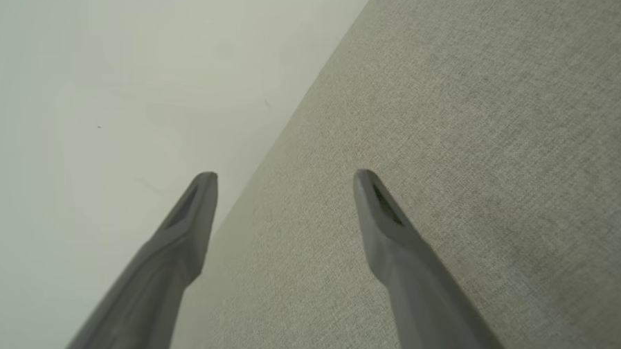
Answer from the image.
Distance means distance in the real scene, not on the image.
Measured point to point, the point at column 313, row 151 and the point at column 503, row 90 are 18.5 cm apart.
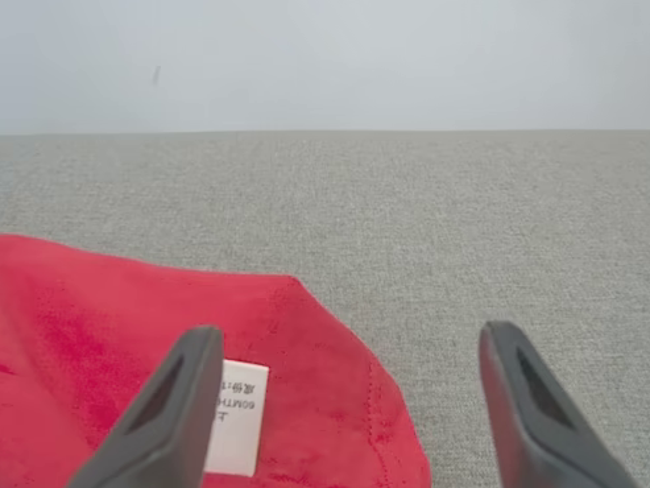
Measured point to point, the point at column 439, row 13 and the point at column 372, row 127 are 11.8 cm apart.
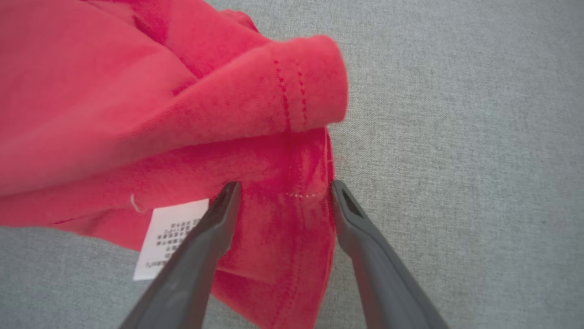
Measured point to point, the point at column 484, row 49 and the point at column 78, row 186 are 25.5 cm apart.
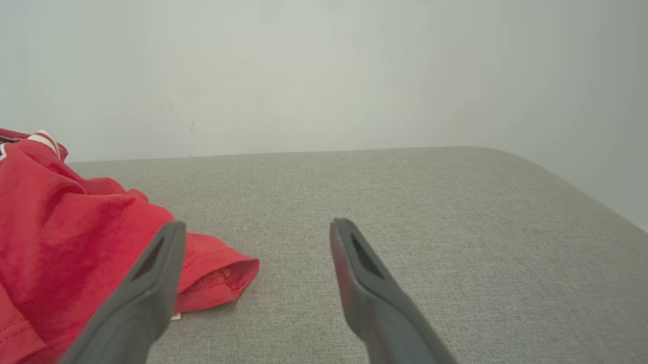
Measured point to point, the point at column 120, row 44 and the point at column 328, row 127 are 38.0 cm apart.
